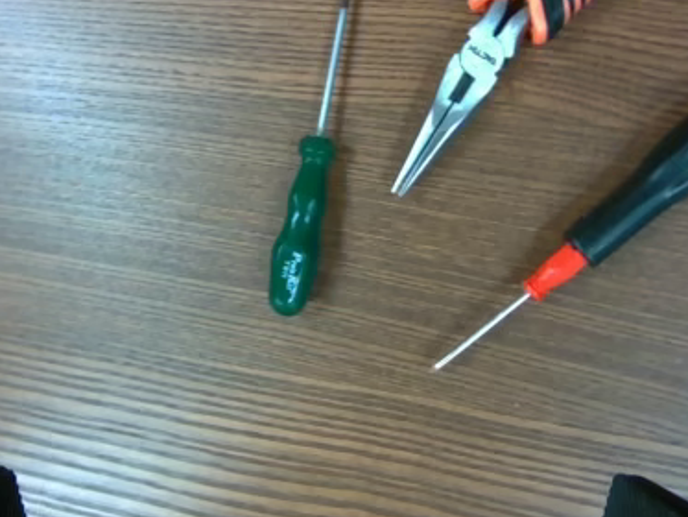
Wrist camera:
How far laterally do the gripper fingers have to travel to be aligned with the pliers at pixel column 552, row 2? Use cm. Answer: 8.6 centimetres to the right
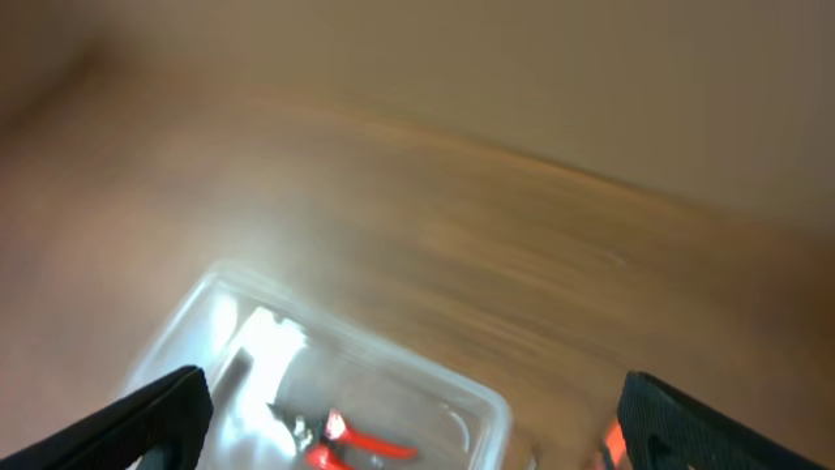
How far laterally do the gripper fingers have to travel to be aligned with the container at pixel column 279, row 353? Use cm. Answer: 15.3 centimetres to the left
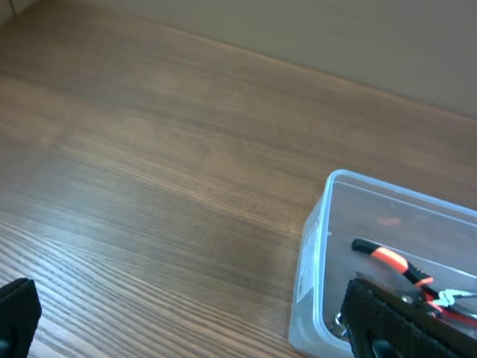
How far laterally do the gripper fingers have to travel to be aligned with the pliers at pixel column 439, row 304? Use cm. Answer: 27.0 centimetres to the right
